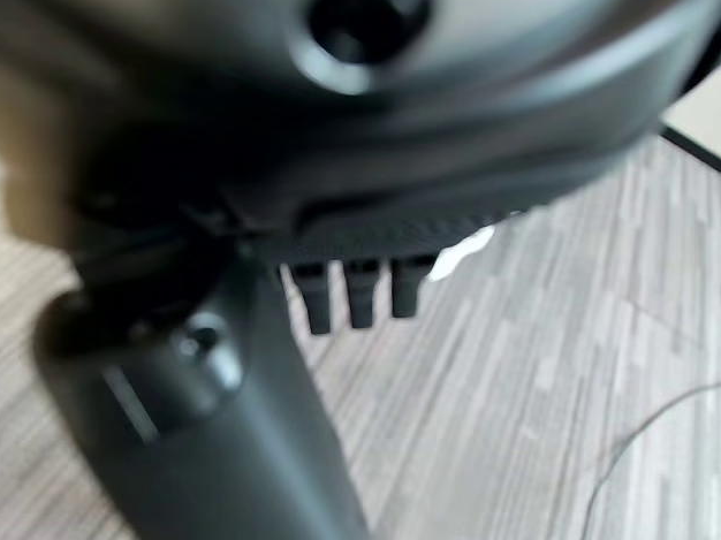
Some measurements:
Question: quick q: the point at <344, 267> farther from cam than the point at <209, 374>?
(1) Yes (2) No
Answer: (1)

Question: At what distance from the camera does the point at <275, 314> appear?
(1) 7.1cm (2) 4.1cm
Answer: (1)

Question: How far is the point at <275, 314> to the point at <286, 408>?
(1) 3.5cm (2) 1.8cm
Answer: (2)

